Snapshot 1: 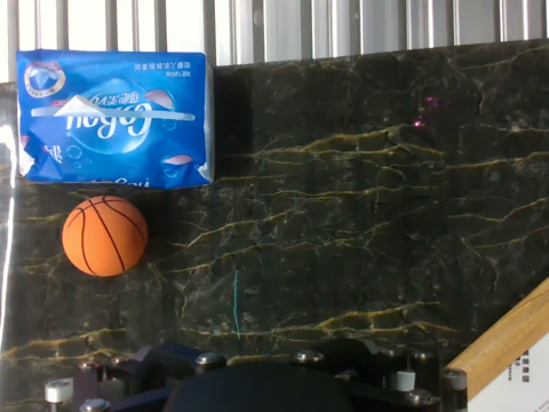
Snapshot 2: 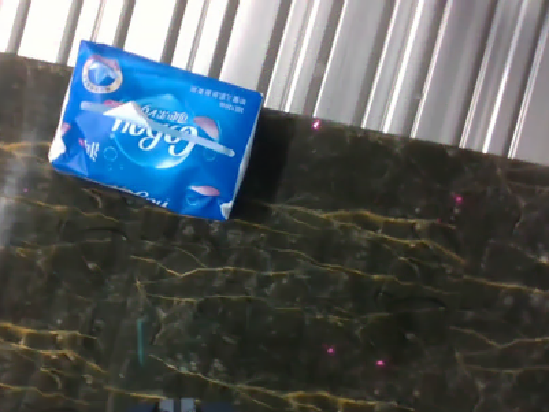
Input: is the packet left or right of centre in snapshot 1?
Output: Left.
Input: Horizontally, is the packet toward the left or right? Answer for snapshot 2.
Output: Left.
